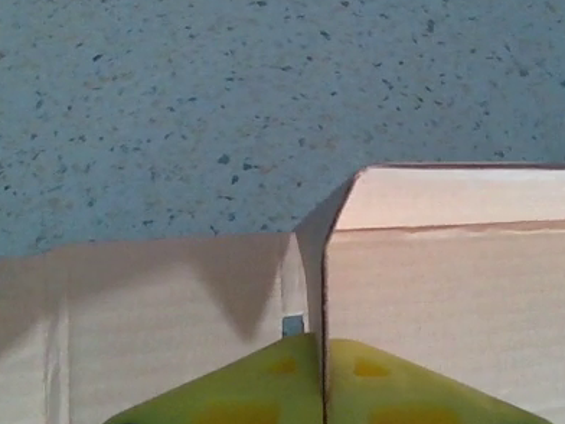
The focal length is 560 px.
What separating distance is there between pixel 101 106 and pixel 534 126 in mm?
169

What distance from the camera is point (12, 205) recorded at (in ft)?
0.651

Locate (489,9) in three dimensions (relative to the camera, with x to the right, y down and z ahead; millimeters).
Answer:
(93, -91, 239)

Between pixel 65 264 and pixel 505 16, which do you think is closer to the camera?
pixel 65 264

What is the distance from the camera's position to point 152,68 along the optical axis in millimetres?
223

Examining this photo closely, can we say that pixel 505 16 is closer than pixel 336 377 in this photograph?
No

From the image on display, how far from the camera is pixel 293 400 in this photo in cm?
7.2

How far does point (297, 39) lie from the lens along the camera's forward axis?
230mm

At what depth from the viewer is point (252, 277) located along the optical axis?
0.189 m

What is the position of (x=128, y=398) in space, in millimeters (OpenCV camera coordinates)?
(-45, 55, 174)

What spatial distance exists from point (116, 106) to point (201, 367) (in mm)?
103

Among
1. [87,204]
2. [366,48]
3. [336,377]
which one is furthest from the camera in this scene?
[366,48]

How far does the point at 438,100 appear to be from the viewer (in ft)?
0.720

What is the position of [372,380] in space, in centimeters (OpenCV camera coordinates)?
(1.2, 2.2, 7.6)

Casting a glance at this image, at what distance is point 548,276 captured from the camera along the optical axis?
148 mm

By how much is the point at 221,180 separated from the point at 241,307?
0.047 meters

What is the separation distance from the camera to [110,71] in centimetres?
22.2

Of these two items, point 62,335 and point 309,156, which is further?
point 309,156

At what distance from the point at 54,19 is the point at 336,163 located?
133 mm

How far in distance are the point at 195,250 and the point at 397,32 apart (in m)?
0.125

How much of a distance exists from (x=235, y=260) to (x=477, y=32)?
14.4 centimetres

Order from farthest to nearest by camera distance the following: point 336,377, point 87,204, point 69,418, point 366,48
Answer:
1. point 366,48
2. point 87,204
3. point 69,418
4. point 336,377

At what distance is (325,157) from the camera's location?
0.208 meters
